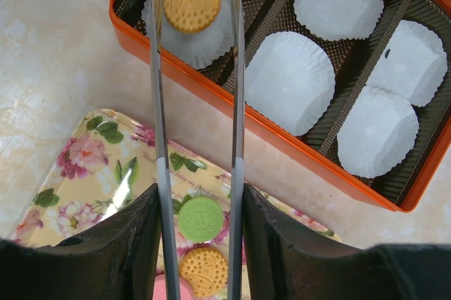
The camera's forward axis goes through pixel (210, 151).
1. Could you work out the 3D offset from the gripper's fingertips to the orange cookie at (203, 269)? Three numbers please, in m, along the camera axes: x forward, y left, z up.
(0.108, 0.003, -0.091)
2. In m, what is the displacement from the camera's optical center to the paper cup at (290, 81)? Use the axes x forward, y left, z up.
(0.275, -0.081, 0.072)
